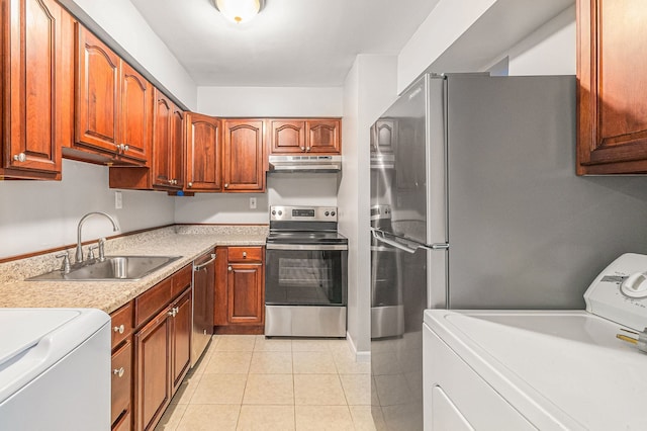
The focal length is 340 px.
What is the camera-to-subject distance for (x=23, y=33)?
1.22 meters

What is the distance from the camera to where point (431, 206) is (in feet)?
3.82

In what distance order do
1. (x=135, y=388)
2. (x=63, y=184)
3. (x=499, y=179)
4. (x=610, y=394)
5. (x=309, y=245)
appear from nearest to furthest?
(x=610, y=394) < (x=499, y=179) < (x=135, y=388) < (x=63, y=184) < (x=309, y=245)

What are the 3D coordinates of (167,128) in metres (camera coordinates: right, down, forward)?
(-1.21, -0.67, 2.67)

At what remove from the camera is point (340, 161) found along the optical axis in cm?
331

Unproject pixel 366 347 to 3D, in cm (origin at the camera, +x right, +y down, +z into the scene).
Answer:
(33, 102, 268)

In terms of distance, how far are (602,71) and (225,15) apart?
6.21 feet

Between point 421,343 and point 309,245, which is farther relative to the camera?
point 309,245

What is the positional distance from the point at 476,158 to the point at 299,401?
1.75 metres

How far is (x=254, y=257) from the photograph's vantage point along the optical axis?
3.10 metres

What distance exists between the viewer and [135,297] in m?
1.47

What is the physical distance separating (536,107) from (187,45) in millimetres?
2419

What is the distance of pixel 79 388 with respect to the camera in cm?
93

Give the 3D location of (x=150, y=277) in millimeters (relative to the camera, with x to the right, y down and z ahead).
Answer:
(-817, 293, 1623)

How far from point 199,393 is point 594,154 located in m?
2.37

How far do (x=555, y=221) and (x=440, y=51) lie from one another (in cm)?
130

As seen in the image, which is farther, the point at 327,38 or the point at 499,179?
the point at 327,38

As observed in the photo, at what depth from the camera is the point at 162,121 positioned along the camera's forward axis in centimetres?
256

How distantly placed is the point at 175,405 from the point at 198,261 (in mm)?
904

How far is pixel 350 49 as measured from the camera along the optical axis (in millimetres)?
2635

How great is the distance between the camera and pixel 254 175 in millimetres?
3387

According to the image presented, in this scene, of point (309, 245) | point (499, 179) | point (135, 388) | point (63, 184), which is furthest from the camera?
point (309, 245)

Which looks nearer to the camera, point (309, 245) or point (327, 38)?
point (327, 38)
